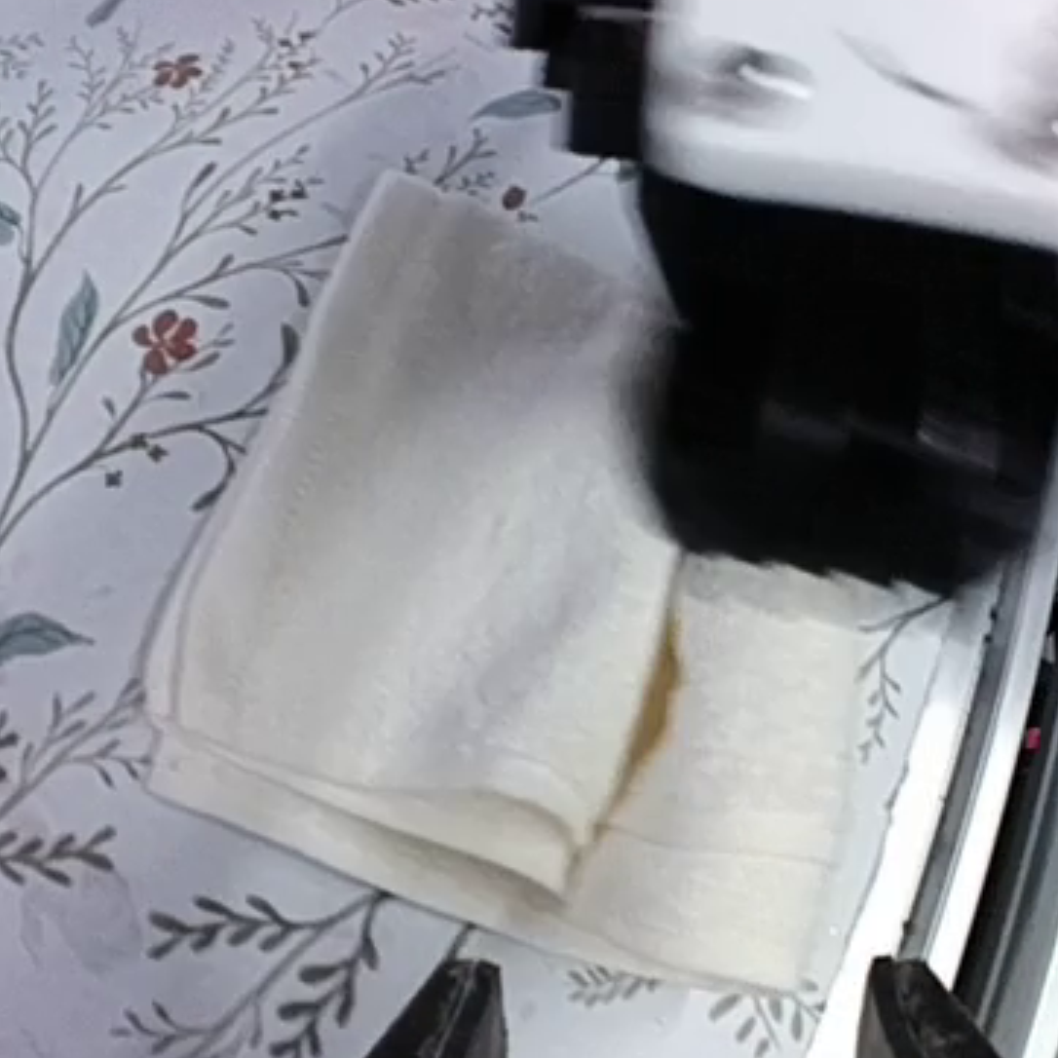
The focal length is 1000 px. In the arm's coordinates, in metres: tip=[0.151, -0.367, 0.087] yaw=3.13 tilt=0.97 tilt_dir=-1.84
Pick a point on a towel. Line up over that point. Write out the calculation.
Towel: at (439, 667)
Going straight down, the gripper lands at: (526, 991)
Gap right in the picture: about -0.020 m
Gap up in the picture: about 0.060 m
Picture right, in the arm's axes = (cos(yaw), sin(yaw)) = (cos(3.13), sin(3.13)) = (-1.000, 0.012)
Picture up, in the arm's axes = (-sin(yaw), cos(yaw)) = (-0.012, -1.000)
Move = gap right * picture right + gap up * picture up = -0.020 * (-1.000, 0.012) + 0.060 * (-0.012, -1.000) = (0.019, -0.060) m
New position = tip + move = (0.151, -0.367) + (0.019, -0.060) = (0.170, -0.427) m
Length of the move = sqrt(0.019^2 + (-0.060)^2) = 0.063 m
Lined up before the move (within 0.02 m)? 0.063 >= 0.02, so no
